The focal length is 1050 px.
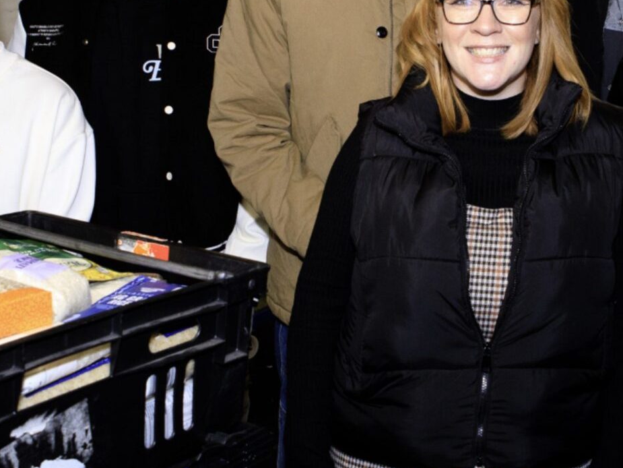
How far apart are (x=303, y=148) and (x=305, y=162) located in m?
0.03

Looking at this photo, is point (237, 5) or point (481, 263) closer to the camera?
point (481, 263)

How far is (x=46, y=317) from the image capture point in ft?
4.42

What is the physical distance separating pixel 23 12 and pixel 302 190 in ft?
4.60

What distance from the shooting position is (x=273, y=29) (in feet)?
7.46

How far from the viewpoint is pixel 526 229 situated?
5.54 ft

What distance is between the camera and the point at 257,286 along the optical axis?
1.56 metres

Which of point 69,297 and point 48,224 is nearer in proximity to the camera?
point 69,297

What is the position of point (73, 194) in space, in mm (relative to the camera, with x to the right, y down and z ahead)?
(-533, -90, 2378)

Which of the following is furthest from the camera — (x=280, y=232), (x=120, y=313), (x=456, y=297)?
(x=280, y=232)

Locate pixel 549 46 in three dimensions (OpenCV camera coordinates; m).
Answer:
(0.42, -0.33, 1.80)

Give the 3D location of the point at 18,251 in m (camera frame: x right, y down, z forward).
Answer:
(-0.44, 0.02, 1.62)

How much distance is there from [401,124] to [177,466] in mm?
659

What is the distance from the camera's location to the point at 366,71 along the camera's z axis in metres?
2.22

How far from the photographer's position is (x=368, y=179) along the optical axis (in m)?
1.76

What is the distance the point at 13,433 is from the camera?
1258 millimetres

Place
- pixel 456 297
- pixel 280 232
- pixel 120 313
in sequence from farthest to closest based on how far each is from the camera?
1. pixel 280 232
2. pixel 456 297
3. pixel 120 313

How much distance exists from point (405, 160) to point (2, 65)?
108cm

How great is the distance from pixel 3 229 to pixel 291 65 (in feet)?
2.49

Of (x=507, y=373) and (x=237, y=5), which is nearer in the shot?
(x=507, y=373)

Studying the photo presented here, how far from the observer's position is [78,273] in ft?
4.81

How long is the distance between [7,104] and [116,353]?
1163 millimetres

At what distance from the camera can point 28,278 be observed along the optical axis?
1.44m
